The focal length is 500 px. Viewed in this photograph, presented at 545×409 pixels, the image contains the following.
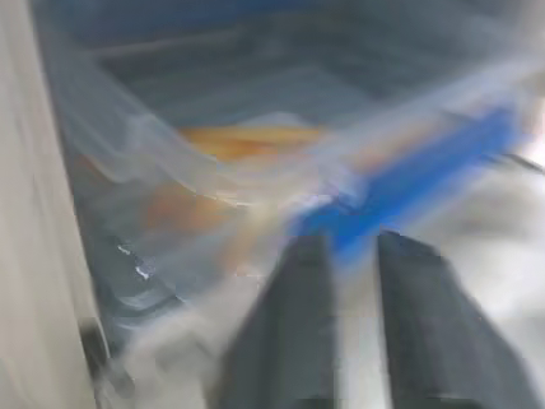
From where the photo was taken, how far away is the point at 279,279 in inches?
3.02

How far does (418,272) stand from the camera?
0.252 ft

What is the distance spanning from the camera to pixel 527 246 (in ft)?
0.812

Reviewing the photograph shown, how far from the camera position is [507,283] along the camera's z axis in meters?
0.223

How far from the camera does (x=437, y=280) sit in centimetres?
7.4

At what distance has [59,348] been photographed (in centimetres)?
13.8

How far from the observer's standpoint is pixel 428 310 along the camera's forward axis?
0.227ft

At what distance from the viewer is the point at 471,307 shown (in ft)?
0.228
